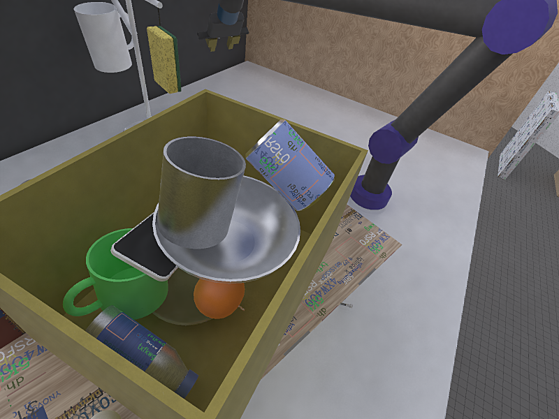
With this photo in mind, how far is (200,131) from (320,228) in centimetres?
33.8

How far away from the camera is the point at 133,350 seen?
34.7 cm

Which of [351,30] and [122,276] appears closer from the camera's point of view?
[122,276]

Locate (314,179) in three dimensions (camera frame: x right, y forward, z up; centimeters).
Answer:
(4.5, 40.0, 3.9)

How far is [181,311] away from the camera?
47.0 cm

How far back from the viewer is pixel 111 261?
0.43 metres

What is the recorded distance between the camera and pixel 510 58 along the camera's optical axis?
0.83 meters

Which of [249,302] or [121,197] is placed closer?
[121,197]

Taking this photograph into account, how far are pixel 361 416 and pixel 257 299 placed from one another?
0.707 ft

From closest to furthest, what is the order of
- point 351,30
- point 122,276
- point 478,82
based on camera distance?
point 122,276 < point 478,82 < point 351,30

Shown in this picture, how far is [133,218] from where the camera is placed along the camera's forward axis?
0.50 meters

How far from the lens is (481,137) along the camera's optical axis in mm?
970

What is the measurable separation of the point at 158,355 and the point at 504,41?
59.4cm

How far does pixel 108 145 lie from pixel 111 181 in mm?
53

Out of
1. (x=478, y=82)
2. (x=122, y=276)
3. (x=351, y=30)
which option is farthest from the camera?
(x=351, y=30)

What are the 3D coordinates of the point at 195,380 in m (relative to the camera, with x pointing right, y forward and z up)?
(-0.099, 0.363, -0.201)

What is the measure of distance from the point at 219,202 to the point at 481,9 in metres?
0.44

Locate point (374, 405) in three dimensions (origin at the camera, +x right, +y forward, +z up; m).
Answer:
(0.129, 0.422, -0.268)

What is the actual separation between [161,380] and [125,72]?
0.79 metres

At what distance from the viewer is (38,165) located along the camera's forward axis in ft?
2.18

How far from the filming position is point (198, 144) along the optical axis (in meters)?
0.38

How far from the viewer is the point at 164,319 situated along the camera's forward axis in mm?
421

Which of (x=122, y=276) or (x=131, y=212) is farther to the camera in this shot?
(x=131, y=212)
